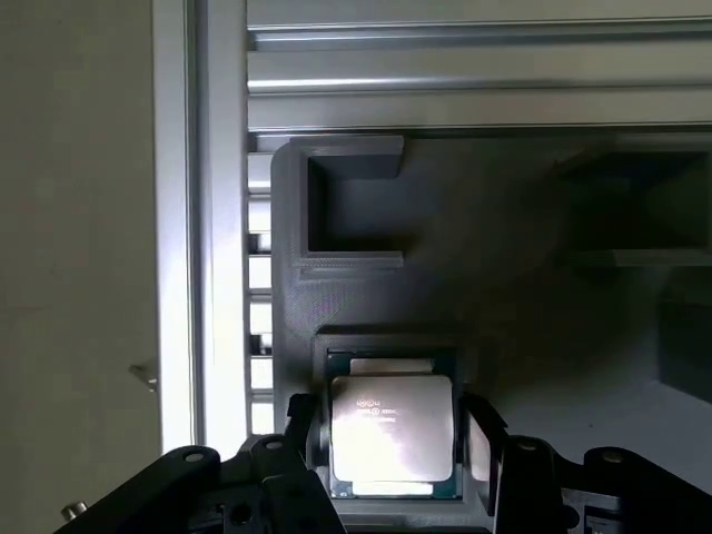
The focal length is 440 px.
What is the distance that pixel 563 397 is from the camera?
0.538 feet

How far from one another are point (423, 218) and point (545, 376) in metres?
0.075

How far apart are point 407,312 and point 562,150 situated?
8.3 centimetres

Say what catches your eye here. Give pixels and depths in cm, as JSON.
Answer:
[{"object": "table", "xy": [445, 67], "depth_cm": 16.8}, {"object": "open rectangular pocket", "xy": [350, 213], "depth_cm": 16.5}, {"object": "grey fixture", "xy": [490, 223], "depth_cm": 16.3}, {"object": "cpu", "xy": [392, 427], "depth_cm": 15.1}]

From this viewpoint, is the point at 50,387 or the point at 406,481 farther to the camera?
the point at 50,387

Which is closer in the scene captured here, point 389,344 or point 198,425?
point 389,344

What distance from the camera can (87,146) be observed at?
3.463 ft

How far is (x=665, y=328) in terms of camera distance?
15.7cm

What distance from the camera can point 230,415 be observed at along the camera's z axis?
176 millimetres

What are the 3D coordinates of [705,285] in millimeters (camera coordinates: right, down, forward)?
(130, 5, 161)

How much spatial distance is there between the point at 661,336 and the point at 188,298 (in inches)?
7.08

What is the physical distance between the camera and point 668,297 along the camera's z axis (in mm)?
161

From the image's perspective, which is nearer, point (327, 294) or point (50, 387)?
point (327, 294)

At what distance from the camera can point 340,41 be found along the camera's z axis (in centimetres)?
17.1

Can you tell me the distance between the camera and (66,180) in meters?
1.059

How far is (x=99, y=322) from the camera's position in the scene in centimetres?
105.9

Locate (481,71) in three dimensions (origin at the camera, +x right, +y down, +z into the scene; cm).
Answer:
(4.8, -7.7, 16.8)

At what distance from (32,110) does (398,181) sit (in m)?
1.260
